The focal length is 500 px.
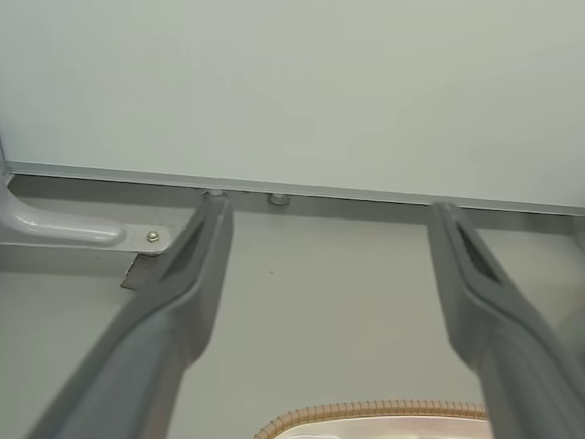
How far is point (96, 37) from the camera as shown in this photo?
0.569m

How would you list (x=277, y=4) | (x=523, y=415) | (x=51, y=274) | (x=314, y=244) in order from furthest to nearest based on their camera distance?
(x=314, y=244), (x=51, y=274), (x=277, y=4), (x=523, y=415)

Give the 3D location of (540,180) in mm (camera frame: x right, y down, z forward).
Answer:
(407, -63, 776)

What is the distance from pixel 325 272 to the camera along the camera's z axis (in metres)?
0.730

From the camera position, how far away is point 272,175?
2.389ft

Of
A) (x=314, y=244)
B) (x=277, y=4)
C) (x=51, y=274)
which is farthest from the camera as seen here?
(x=314, y=244)

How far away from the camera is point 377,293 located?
0.714 m

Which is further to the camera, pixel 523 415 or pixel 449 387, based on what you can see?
pixel 449 387

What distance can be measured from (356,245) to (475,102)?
281 mm

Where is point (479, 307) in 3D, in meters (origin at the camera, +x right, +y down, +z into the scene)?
(0.031, 0.014, 0.079)

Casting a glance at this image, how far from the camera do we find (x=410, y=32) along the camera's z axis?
0.593 meters

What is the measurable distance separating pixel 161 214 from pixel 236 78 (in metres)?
0.259

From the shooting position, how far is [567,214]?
836 millimetres

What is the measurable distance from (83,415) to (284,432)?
363mm

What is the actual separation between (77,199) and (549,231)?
0.817 m

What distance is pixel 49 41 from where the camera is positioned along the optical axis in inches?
22.33

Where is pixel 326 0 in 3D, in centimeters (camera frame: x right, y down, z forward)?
(4.2, -25.8, 55.8)

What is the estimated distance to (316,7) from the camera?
22.20 inches

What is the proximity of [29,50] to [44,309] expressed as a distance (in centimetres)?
31.2

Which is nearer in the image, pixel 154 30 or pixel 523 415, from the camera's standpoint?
pixel 523 415

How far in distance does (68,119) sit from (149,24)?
173 millimetres

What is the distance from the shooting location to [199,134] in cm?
67.0

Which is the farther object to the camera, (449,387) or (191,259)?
(449,387)
